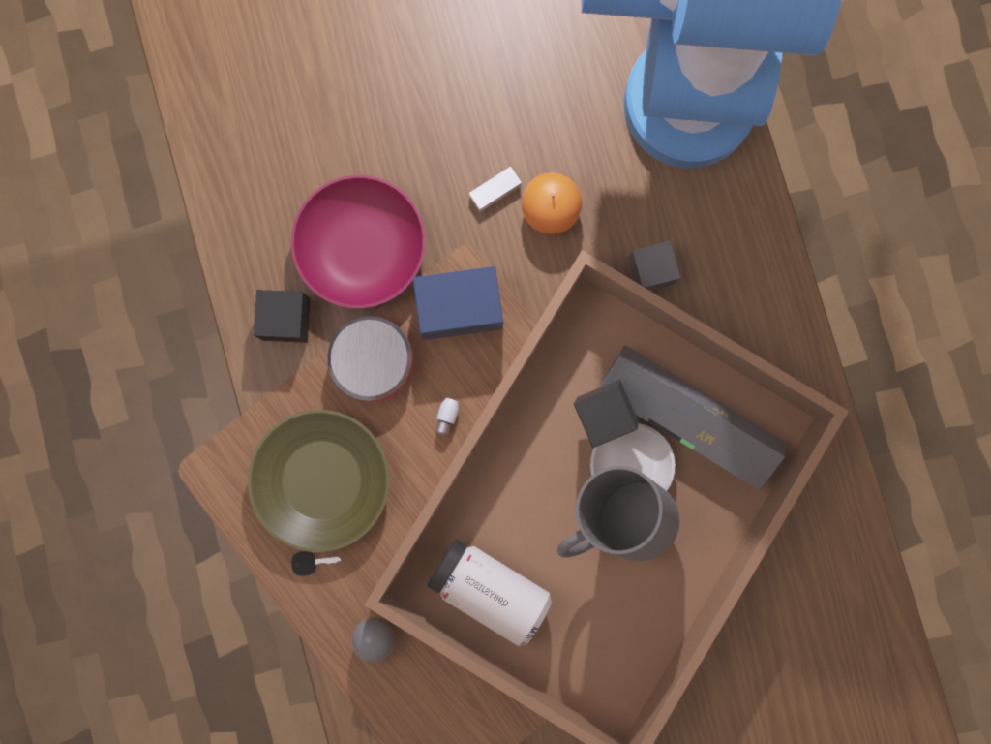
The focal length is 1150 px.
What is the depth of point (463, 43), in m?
1.210
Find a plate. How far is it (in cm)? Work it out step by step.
Location: (318, 480)
Edges: (318, 410), (318, 551)
Apparent size = 551 − 410 = 141 px
Physical size ≈ 14.1 cm
Distance from the camera = focal length × physical size ÷ apparent size = 1150 × 14.1 ÷ 141 = 115.0 cm
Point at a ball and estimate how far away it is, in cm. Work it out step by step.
Location: (373, 639)
Edges: (373, 618), (373, 661)
Apparent size = 661 − 618 = 43 px
Physical size ≈ 4.1 cm
Distance from the camera = focal length × physical size ÷ apparent size = 1150 × 4.1 ÷ 43 = 109.7 cm
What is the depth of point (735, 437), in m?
1.124
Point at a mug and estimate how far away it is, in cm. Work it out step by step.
Location: (623, 516)
Edges: (576, 510), (678, 516)
Apparent size = √((678 − 576)² + (516 − 510)²) = 102 px
Physical size ≈ 10.0 cm
Distance from the camera = focal length × physical size ÷ apparent size = 1150 × 10.0 ÷ 102 = 112.7 cm
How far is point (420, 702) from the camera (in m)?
1.155
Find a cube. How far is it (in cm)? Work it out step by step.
Location: (606, 414)
Edges: (582, 424), (630, 403)
Apparent size = √((630 − 582)² + (424 − 403)²) = 52 px
Physical size ≈ 5.1 cm
Distance from the camera = focal length × physical size ÷ apparent size = 1150 × 5.1 ÷ 52 = 112.8 cm
